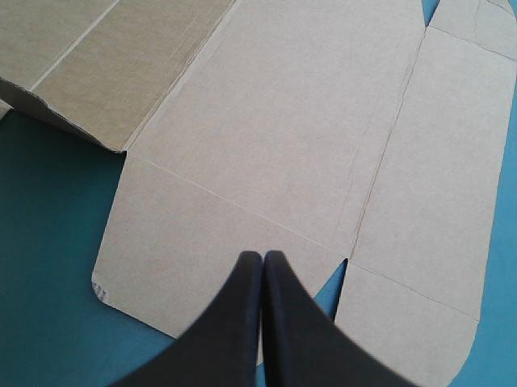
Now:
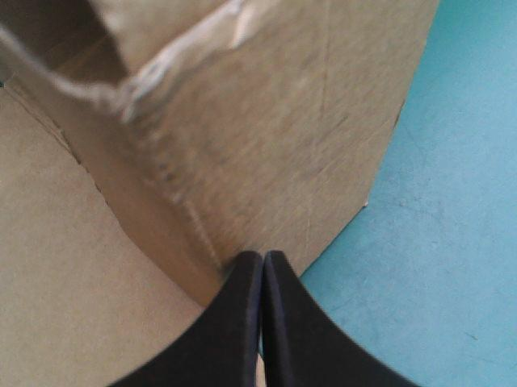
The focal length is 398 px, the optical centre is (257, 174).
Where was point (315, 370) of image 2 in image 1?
on the gripper
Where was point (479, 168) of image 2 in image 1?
[301, 20]
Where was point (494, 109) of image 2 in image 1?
out of view
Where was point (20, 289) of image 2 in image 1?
out of view
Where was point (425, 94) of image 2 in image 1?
out of view
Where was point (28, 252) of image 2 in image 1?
out of view
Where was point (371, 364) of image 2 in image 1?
on the gripper
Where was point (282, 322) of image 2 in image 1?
on the gripper
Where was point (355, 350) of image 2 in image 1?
on the gripper
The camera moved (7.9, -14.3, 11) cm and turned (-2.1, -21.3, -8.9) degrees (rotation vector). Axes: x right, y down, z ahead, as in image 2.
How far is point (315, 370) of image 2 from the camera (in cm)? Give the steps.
In image 1: it moves with the camera, so can't triangulate
Depth ≈ 6.4 cm
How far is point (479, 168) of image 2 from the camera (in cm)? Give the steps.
In image 1: (301, 20)
Lens distortion: small
Corrected for the turn = (301, 20) rotated by (2.1, 21.3, 8.9) degrees = (497, 3)
Disparity in y = 3 - 168 = -165 px
Pixels from centre = 3 - 174 = -171 px
Depth = (focal length × move down - pixels from centre × move ahead) / disparity = (398 × (-14.3) - (-171) × 11) / (-165) = (-5691.4 - (-1881)) / (-165) = -3810.4 / (-165) = 23.1 cm
